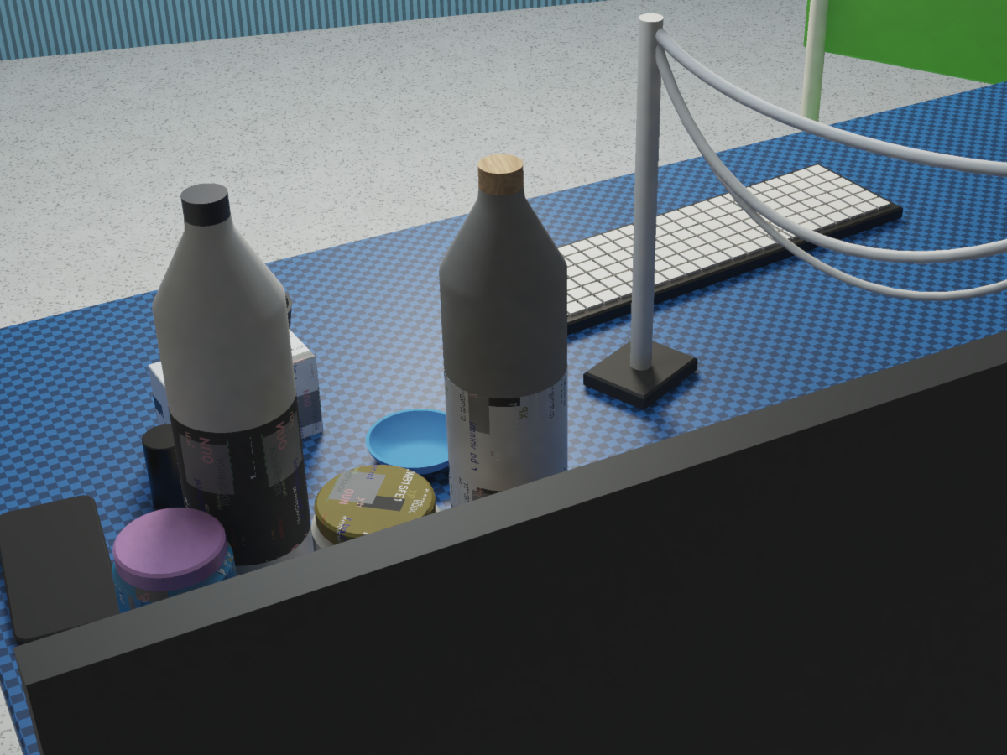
1. Is the bottle seen at x=232, y=386 set back farther from the camera than the spot at x=170, y=498? Write 1 for yes and 0 for no.
0
2. From the camera's point of view, how much farther is the spot at x=808, y=25 than the spot at x=571, y=440? Tell me briefly.
Depth difference is 3.5 feet.
3. Tell me the distance from the viewpoint to the cylinder seen at x=162, y=467. Tell me briefly.
It's about 4.0 feet away.
4. Estimate the real-world distance between the cylinder seen at x=162, y=467 and the bottle seen at x=232, y=386. Tell me briefly.
Somewhere around 0.7 feet.
5. Estimate how far from the lens the phone seen at x=55, y=568 is. Tell me briefly.
3.8 feet.
6. Would you say the spot at x=788, y=256 sits under 10 feet away from the camera? Write 1 for yes and 0 for no.
1
7. From this vantage point, how far off is the spot at x=826, y=232? Tell me briefly.
Close to 5.2 feet.
